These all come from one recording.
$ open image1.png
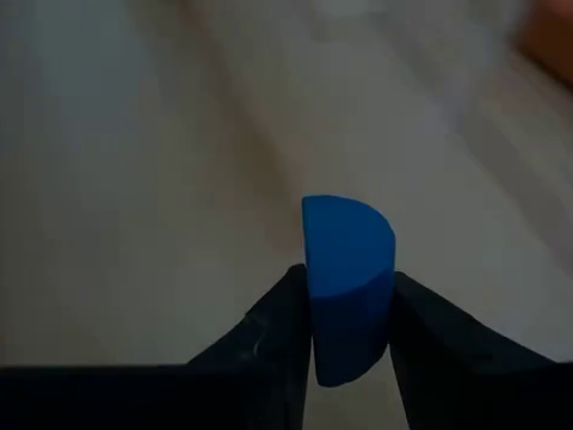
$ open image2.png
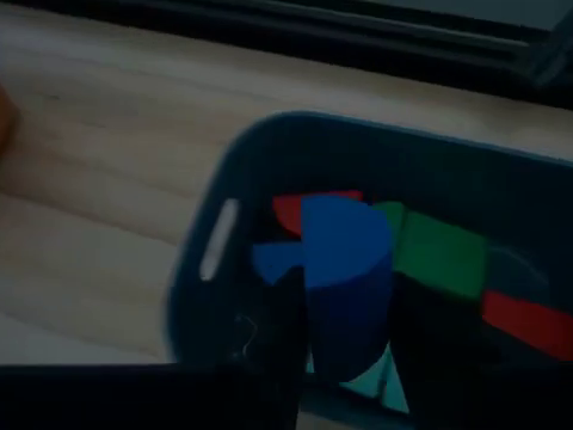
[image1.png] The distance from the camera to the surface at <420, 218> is 19 centimetres.
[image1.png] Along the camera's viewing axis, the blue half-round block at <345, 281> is 8 centimetres out.
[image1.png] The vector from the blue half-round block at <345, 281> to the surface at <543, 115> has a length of 25 centimetres.
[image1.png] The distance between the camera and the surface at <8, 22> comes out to 24 centimetres.
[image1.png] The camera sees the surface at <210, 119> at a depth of 22 centimetres.
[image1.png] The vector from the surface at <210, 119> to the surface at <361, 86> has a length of 10 centimetres.
